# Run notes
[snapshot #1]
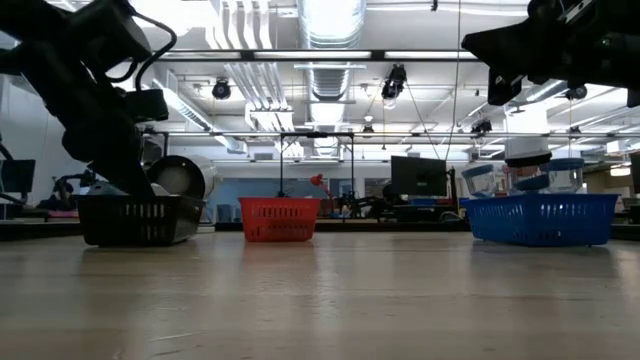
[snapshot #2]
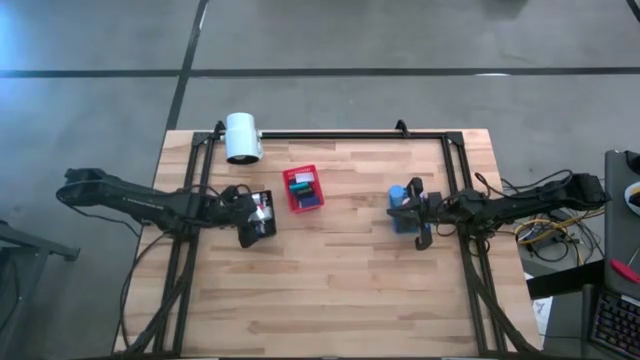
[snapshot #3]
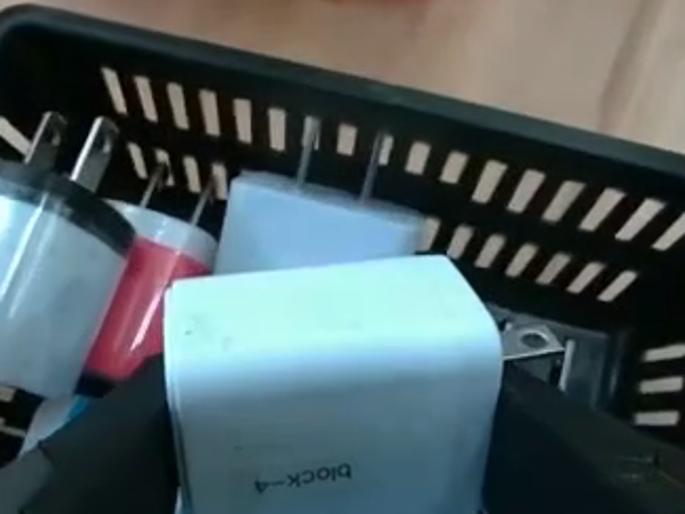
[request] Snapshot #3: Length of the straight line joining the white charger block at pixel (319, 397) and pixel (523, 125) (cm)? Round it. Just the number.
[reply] 6
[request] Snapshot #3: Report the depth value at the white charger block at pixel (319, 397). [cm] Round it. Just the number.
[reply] 8
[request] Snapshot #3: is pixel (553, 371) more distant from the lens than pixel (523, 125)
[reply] yes
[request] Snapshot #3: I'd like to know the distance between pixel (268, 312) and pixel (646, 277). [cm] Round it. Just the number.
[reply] 9
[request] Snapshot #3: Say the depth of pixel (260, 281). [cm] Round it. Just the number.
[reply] 9
